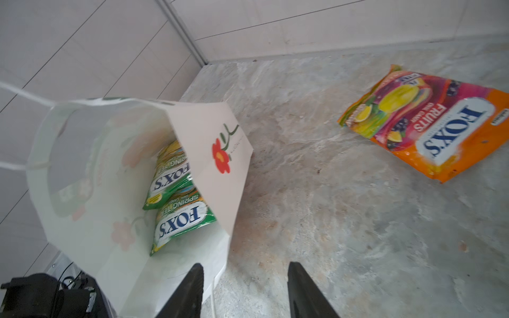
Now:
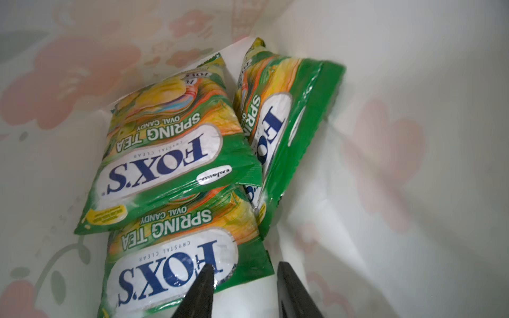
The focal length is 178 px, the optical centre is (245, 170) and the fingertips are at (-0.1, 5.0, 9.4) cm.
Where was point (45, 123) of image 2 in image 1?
[132, 165]
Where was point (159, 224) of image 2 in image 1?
[176, 203]
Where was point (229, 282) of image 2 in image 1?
[202, 222]
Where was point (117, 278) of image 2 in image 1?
[159, 228]
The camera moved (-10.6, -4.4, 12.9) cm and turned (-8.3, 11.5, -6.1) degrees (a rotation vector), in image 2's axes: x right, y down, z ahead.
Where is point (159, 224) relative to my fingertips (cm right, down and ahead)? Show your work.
Match in image 1: (176, 203)
Lens distortion: small
Without the rotation = (176, 203) rotated by (8.3, -11.5, 6.1) degrees = (130, 169)
Parallax in y = 169 - 224 = -55 px
Pixels from centre = 169 - 170 = -1 px
Depth = (focal length * move down - pixels from centre * move ahead) / parallax = (178 * (-4.4) - (-1) * 12.9) / (-55) = (-783.2 - (-12.9)) / (-55) = -770.3 / (-55) = 14.0 cm
Right of the camera: about -6.7 cm
Down from the camera: about 3.9 cm
From the fingertips = (right, down, depth) - fingertips = (-6.7, 3.9, 14.0) - (-0.1, 5.0, 9.4) = (-6.6, -1.1, 4.6) cm
Between the fingers? no
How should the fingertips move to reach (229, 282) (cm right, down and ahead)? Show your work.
Match in image 1: (202, 222)
Lens distortion: small
Without the rotation = (202, 222) rotated by (8.3, -11.5, 6.1) degrees = (159, 191)
Parallax in y = 191 - 282 = -91 px
Pixels from centre = 191 - 170 = 21 px
Depth = (focal length * move down - pixels from centre * move ahead) / parallax = (178 * (-4.4) - 21 * 12.9) / (-91) = (-783.2 - 270.9) / (-91) = -1054.1 / (-91) = 11.6 cm
Right of the camera: about -1.0 cm
Down from the camera: about 6.8 cm
From the fingertips = (right, down, depth) - fingertips = (-1.0, 6.8, 11.6) - (-0.1, 5.0, 9.4) = (-0.9, 1.8, 2.2) cm
Between the fingers? no
